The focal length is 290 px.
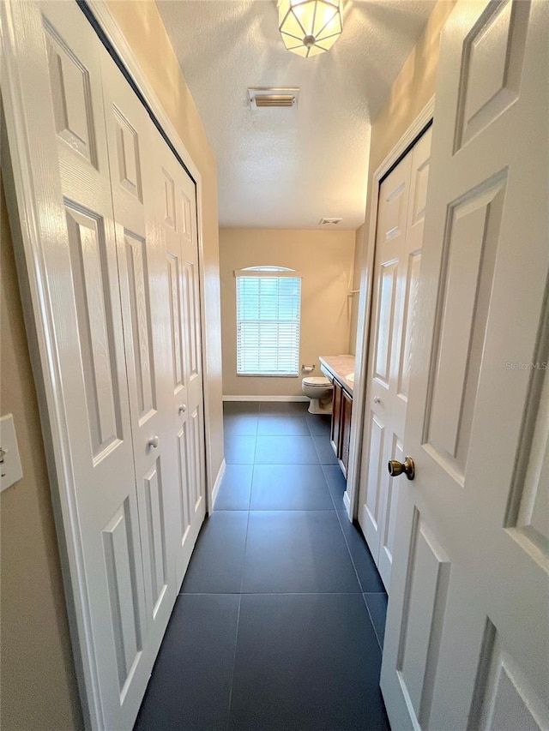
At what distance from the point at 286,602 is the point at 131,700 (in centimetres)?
73

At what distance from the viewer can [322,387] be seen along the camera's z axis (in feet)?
12.8

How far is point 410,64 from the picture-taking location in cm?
125

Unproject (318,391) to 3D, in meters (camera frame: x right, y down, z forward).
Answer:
(0.60, 0.35, 3.93)

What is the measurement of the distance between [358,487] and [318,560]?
513 mm

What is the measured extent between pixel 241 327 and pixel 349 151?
9.31 feet

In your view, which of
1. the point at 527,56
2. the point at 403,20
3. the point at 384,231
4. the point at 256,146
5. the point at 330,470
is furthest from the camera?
the point at 330,470

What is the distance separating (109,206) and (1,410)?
60 cm

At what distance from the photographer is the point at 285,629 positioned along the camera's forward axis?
4.34 ft

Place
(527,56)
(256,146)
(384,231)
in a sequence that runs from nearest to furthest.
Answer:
(527,56) < (384,231) < (256,146)

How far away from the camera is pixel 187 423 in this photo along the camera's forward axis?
5.31 ft

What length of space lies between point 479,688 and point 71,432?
979mm

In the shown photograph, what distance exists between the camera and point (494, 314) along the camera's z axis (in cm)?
54

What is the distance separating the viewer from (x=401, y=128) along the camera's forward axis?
1.35 metres

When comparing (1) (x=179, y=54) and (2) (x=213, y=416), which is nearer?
(1) (x=179, y=54)

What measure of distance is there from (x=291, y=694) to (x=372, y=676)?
337mm

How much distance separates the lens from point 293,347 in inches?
180

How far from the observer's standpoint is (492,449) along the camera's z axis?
54 centimetres

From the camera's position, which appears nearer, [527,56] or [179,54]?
[527,56]

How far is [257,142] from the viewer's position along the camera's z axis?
1956mm

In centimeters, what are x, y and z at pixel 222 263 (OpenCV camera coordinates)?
(-77, -151, 425)

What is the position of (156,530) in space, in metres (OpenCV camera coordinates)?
(-0.48, 0.67, 1.17)

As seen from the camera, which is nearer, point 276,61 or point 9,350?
point 9,350
